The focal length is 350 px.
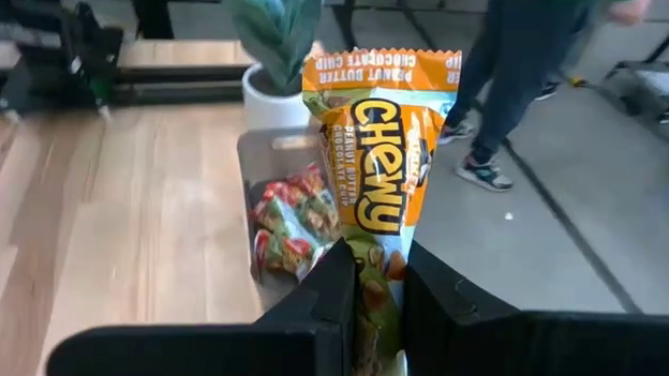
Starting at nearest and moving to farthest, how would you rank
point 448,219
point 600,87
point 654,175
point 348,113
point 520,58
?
point 348,113 < point 520,58 < point 448,219 < point 654,175 < point 600,87

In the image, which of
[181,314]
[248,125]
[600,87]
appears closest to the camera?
[181,314]

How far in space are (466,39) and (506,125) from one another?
157.9 centimetres

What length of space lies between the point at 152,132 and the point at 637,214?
2.269 m

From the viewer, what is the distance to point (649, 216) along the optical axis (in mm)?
1793

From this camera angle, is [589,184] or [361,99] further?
[589,184]

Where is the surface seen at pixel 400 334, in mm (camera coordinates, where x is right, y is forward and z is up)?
(16, 84, -36)

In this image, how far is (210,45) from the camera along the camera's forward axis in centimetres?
64.5

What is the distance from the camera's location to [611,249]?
1618 millimetres

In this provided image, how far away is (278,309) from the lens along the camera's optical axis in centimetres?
6.3

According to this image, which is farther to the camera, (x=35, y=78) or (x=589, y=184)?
(x=589, y=184)

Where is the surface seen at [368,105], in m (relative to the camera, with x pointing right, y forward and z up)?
(0.008, 0.084, 0.020)

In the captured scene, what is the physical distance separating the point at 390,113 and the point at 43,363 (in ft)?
1.235

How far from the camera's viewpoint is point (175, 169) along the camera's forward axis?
450 mm

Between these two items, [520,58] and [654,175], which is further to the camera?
[654,175]

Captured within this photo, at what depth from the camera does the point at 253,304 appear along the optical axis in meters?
0.356

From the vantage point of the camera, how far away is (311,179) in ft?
1.446

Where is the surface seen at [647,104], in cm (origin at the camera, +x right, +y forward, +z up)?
(234.2, 257.0, 62.8)

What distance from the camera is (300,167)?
45.8cm

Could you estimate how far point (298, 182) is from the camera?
1.434ft

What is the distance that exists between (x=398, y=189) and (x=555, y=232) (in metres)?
1.877

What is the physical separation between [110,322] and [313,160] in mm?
279

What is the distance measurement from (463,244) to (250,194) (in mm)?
1278
